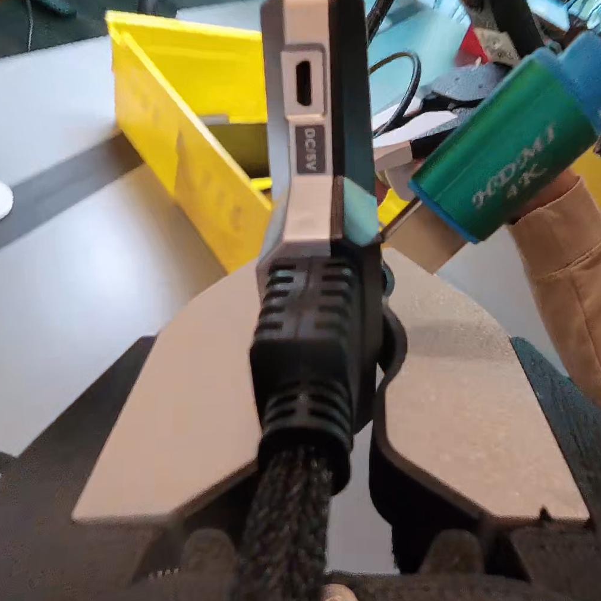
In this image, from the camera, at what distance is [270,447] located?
6.6 centimetres

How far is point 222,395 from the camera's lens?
0.083m

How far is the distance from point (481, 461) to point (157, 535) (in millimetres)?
46

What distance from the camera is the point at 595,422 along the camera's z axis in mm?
74

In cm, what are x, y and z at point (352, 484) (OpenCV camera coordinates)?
(3.8, 12.9, 33.8)

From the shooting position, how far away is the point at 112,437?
0.076 meters

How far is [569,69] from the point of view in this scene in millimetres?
84

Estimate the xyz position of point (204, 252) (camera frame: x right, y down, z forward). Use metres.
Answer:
(-0.084, -0.043, 0.438)

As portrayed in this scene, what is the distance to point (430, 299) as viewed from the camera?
104 mm

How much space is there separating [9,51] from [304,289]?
86.10 inches

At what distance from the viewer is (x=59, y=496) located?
0.068 meters

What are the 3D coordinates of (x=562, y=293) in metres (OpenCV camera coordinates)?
(0.227, -0.006, 0.397)

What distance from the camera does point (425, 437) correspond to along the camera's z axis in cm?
7.3

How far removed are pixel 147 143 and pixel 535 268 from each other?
15.06 inches

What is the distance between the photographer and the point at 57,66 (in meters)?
0.549
